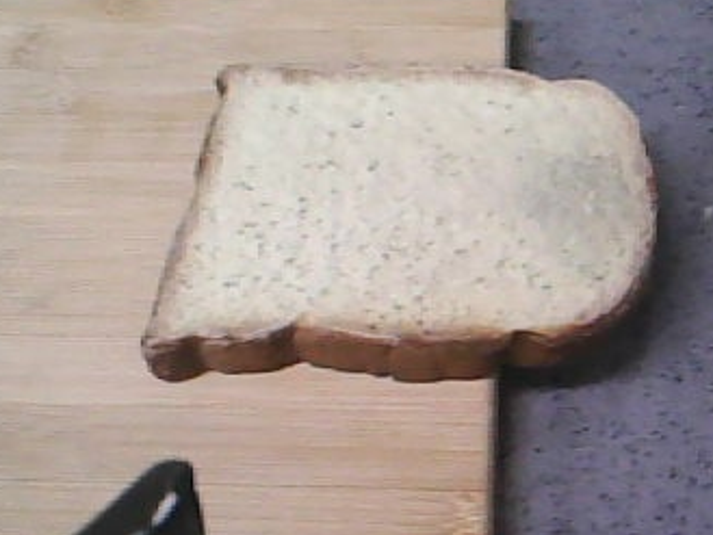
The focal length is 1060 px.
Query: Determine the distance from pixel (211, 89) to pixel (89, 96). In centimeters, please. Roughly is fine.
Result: Looks like 4 centimeters.
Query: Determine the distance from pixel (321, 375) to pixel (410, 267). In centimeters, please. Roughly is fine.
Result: Looks like 4 centimeters.
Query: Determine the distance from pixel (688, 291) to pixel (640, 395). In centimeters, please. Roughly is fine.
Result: Looks like 4 centimeters.
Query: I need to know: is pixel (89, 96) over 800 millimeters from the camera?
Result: no
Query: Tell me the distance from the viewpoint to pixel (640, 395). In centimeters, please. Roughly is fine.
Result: It's 30 centimeters away.
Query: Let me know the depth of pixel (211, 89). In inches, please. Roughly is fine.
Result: About 15 inches from the camera.
